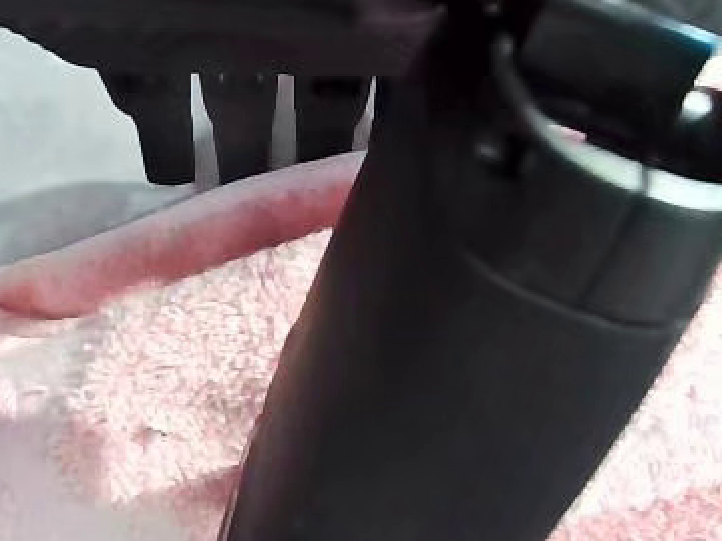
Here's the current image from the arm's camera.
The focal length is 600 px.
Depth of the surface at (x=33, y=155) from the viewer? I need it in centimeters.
Approx. 20 cm.
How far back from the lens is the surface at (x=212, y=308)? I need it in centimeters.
Approx. 14 cm.
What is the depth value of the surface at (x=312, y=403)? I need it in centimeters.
Approx. 7 cm.
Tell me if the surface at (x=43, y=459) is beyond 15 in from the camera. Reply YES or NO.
NO.
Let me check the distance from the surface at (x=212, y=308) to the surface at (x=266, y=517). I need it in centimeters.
Approx. 7 cm.
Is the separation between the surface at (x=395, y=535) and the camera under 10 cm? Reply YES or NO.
YES.
